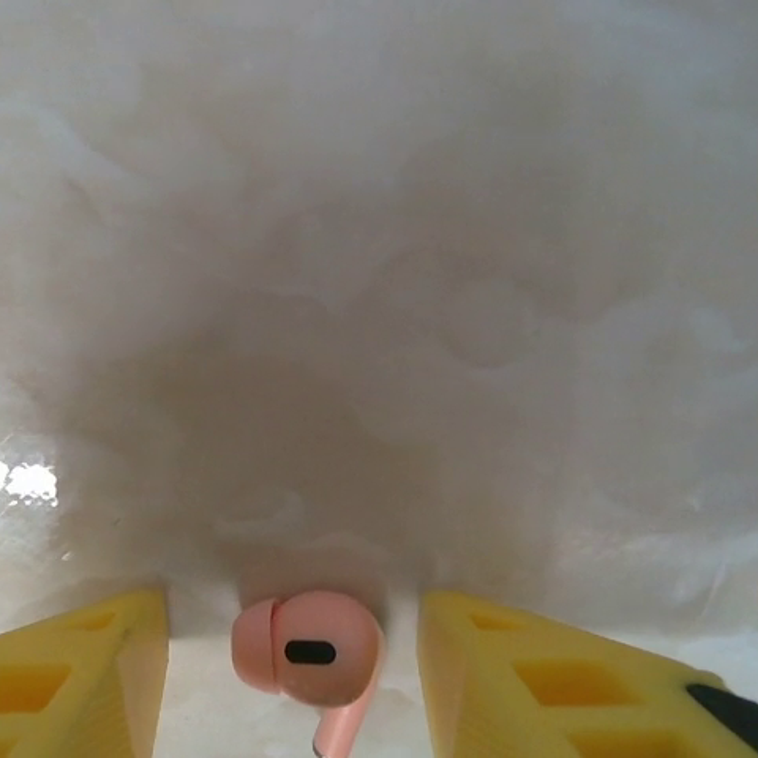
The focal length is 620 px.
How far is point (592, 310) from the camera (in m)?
0.078
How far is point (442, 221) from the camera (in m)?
0.075
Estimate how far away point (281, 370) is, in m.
0.081
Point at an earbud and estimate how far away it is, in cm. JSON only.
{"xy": [311, 646], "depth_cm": 8.4}
